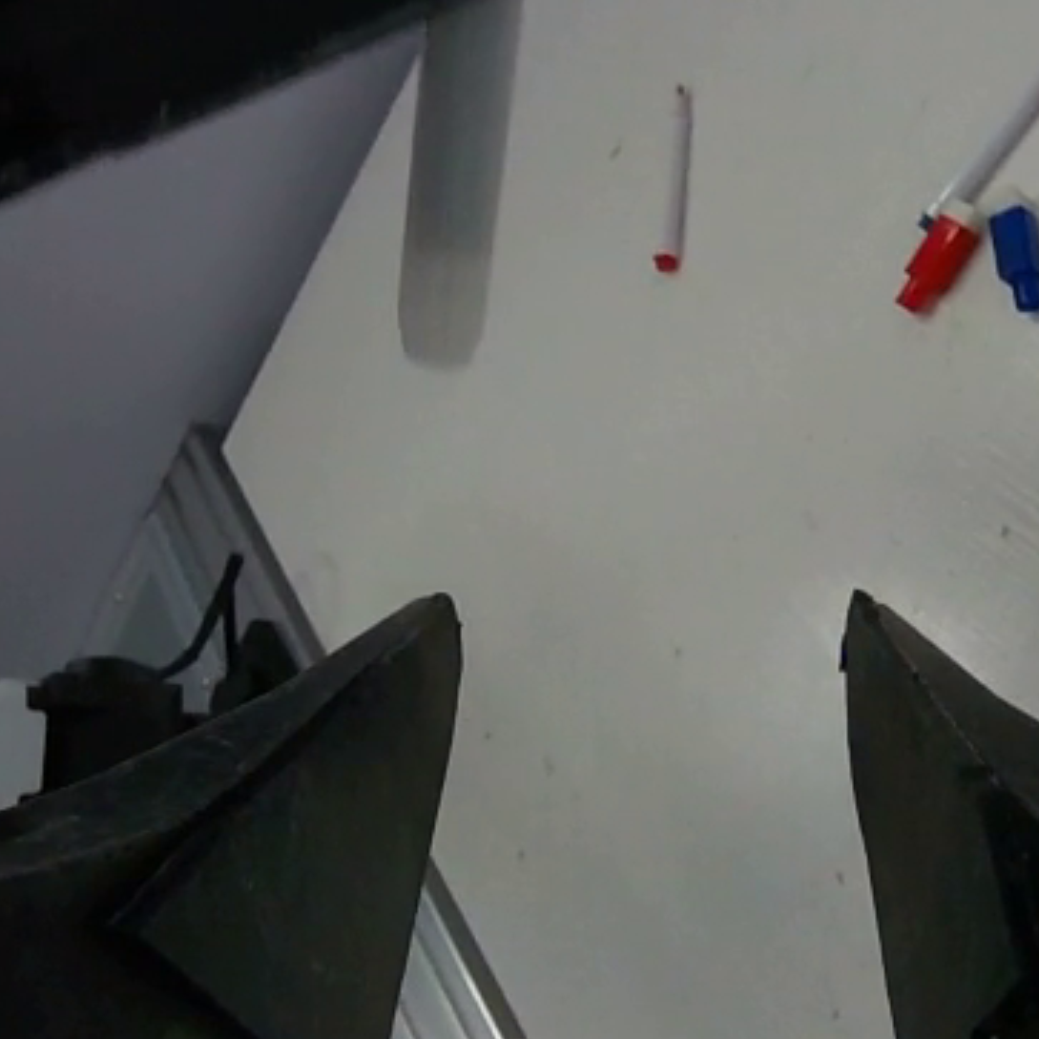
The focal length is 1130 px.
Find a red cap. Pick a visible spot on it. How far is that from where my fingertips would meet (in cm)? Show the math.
Where the fingertips would meet: pixel (646, 623), depth ≈ 14.9 cm
Red cap: pixel (945, 247), depth ≈ 38.2 cm
Forward = object depth - fingertip depth = 38.2 - 14.9 = 23.3 cm
Right of the fingertips ≈ 9.3 cm
Down from the fingertips ≈ -9.9 cm
Distance = √(forward² + right² + down²) = √(23.3² + 9.3² + (-9.9)²) = 27.0 cm
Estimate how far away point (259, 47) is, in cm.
14.5
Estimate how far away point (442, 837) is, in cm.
51.8
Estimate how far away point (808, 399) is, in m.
0.42
